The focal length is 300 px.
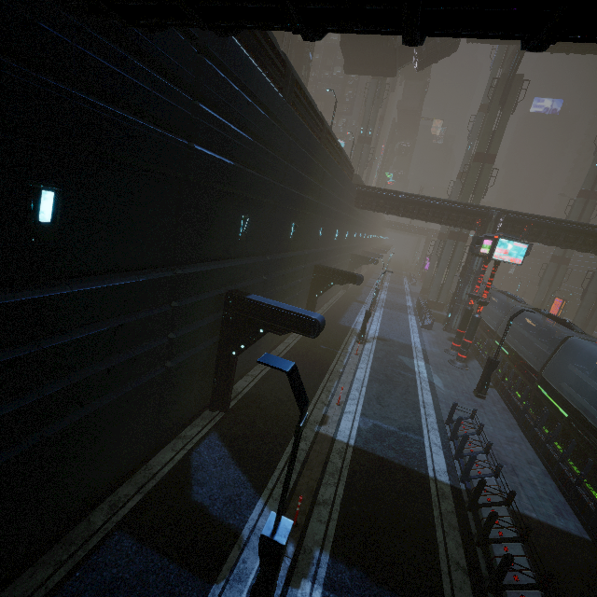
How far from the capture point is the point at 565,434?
14.2m

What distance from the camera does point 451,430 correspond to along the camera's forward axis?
44.4 ft

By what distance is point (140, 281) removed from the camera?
678cm

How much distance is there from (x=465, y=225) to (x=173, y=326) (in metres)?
28.1

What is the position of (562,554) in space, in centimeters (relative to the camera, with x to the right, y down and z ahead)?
(784, 762, 888)

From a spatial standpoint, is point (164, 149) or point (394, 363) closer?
point (164, 149)

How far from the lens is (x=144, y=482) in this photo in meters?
8.39

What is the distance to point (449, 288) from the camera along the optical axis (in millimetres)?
38031

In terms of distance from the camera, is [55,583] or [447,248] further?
[447,248]

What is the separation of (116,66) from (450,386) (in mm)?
20334

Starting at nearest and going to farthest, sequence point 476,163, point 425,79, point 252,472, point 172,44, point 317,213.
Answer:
point 172,44 → point 252,472 → point 317,213 → point 476,163 → point 425,79

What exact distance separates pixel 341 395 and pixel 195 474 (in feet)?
25.6

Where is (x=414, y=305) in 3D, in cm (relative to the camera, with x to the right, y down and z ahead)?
(1538, 93, 3953)

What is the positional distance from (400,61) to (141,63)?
124 feet

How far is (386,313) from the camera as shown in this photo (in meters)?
32.2

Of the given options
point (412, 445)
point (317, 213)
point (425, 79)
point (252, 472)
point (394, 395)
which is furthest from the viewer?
point (425, 79)

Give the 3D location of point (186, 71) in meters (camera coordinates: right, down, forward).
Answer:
(-2.41, -4.87, 6.41)

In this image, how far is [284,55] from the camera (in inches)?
473

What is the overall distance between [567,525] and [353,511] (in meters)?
7.55

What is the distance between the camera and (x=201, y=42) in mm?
6676

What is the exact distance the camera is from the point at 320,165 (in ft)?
56.0

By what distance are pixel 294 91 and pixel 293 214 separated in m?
5.21
